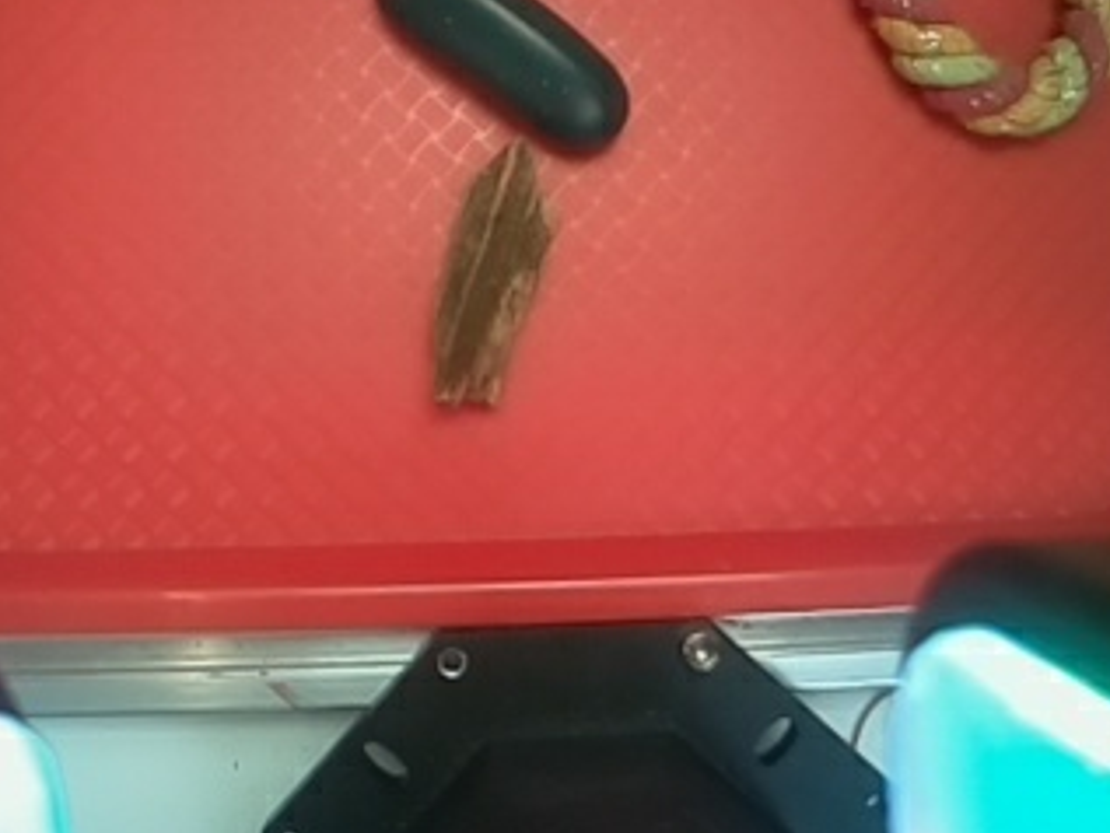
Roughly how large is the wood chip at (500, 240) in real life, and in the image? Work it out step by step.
Real size ≈ 6.8 cm
Opposite edges: (459, 409), (525, 144)
Size in the image = sqrt((525 - 459)^2 + (409 - 144)^2) = 273 px
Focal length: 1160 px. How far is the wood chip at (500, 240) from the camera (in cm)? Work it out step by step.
Depth = focal length * real size / size in the image = 1160 * 6.8 / 273 = 28.9 cm
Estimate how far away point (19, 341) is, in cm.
29.0
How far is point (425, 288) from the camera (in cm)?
29.4
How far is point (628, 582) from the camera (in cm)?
27.3
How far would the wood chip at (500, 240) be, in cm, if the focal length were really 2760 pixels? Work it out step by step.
Depth = focal length * real size / size in the image = 2760 * 6.8 / 273 = 68.7 cm
